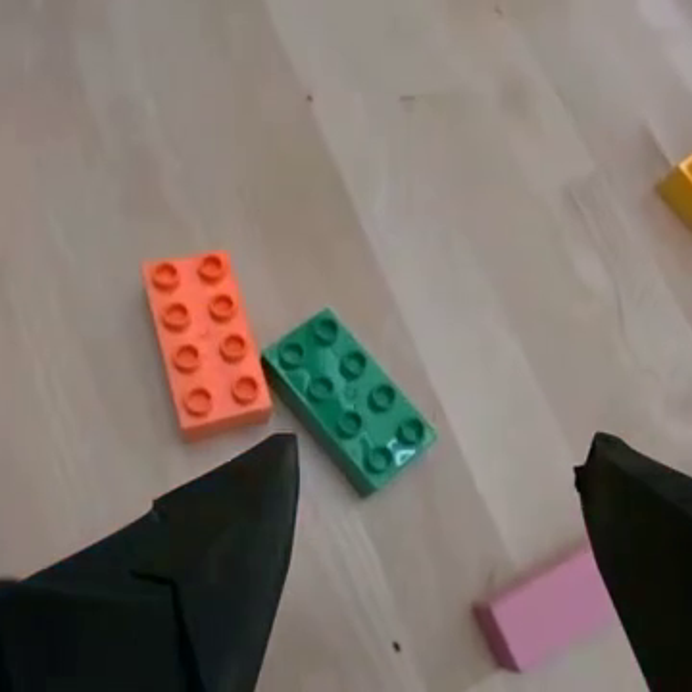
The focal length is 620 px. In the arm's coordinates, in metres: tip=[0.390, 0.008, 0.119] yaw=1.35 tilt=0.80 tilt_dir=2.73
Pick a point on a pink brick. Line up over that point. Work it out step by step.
Pink brick: at (548, 606)
Going straight down, the gripper lands at: (346, 543)
Gap right in the picture ~ 0.071 m
Gap up in the picture ~ -0.021 m
Picture right, in the arm's axes = (cos(yaw), sin(yaw)) = (cos(1.35), sin(1.35)) = (0.219, 0.976)
Picture up, in the arm's axes = (-sin(yaw), cos(yaw)) = (-0.976, 0.219)
Move = gap right * picture right + gap up * picture up = 0.071 * (0.219, 0.976) + (-0.021) * (-0.976, 0.219) = (0.036, 0.065) m
New position = tip + move = (0.390, 0.008) + (0.036, 0.065) = (0.426, 0.073) m
Distance to move = sqrt(0.036**2 + 0.065**2) = 0.074 m
Lined up to begin with (within 0.02 m)? 0.074 >= 0.02, so no
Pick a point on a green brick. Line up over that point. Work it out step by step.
Green brick: at (346, 398)
Going straight down, the gripper lands at: (346, 543)
Gap right in the picture ~ -0.004 m
Gap up in the picture ~ 0.047 m
Picture right, in the arm's axes = (cos(yaw), sin(yaw)) = (cos(1.35), sin(1.35)) = (0.219, 0.976)
Picture up, in the arm's axes = (-sin(yaw), cos(yaw)) = (-0.976, 0.219)
Move = gap right * picture right + gap up * picture up = -0.004 * (0.219, 0.976) + 0.047 * (-0.976, 0.219) = (-0.047, 0.006) m
New position = tip + move = (0.390, 0.008) + (-0.047, 0.006) = (0.343, 0.014) m
Distance to move = sqrt((-0.047)**2 + 0.006**2) = 0.047 m
Lined up to begin with (within 0.02 m)? 0.047 >= 0.02, so no
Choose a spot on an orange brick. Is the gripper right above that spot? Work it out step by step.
Orange brick: at (204, 343)
Going straight down, the gripper lands at: (346, 543)
Gap right in the picture ~ -0.055 m
Gap up in the picture ~ 0.061 m
Picture right, in the arm's axes = (cos(yaw), sin(yaw)) = (cos(1.35), sin(1.35)) = (0.219, 0.976)
Picture up, in the arm's axes = (-sin(yaw), cos(yaw)) = (-0.976, 0.219)
Move = gap right * picture right + gap up * picture up = -0.055 * (0.219, 0.976) + 0.061 * (-0.976, 0.219) = (-0.072, -0.040) m
New position = tip + move = (0.390, 0.008) + (-0.072, -0.040) = (0.318, -0.032) m
Distance to move = sqrt((-0.072)**2 + (-0.040)**2) = 0.082 m
Lined up (within 0.02 m)? 0.082 >= 0.02, so no
